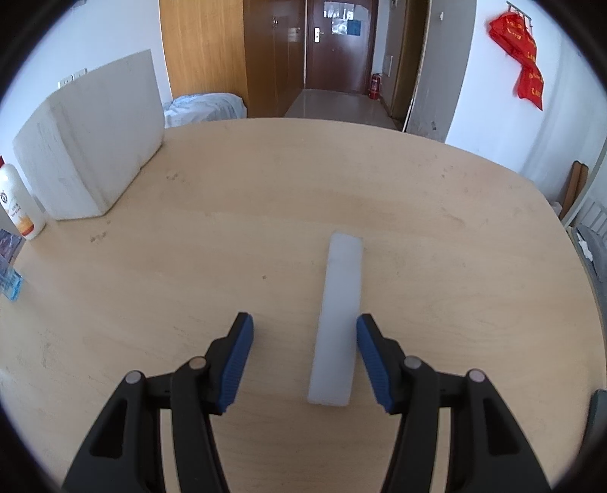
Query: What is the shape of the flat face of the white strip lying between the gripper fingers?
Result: Rectangular
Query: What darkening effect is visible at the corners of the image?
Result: Dark, curved vignetting
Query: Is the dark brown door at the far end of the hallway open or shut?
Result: The door at the far end of the hallway is shut.
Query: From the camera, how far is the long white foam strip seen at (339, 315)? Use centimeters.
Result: 12.5 centimetres
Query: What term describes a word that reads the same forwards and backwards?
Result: A palindrome
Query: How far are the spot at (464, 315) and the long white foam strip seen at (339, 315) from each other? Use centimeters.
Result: 9.1 centimetres
